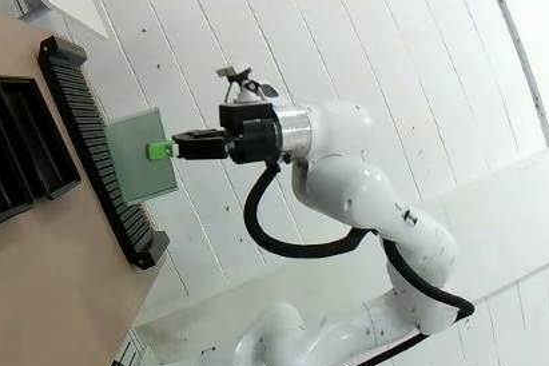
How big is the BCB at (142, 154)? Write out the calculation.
Physical span ≈ 11.5 cm
Opposite edges: (132, 116), (154, 198)
Span in pixels = √((154 − 132)² + (198 − 116)²) = 85 px
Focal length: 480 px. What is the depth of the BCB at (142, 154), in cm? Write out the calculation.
Distance = focal length × physical span / span in pixels = 480 × 11.5 / 85 = 64.9 cm
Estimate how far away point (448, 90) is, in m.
1.90
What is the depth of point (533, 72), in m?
1.81
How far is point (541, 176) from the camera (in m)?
1.90
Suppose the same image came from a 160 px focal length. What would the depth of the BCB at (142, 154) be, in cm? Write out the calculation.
Distance = focal length × physical span / span in pixels = 160 × 11.5 / 85 = 21.6 cm
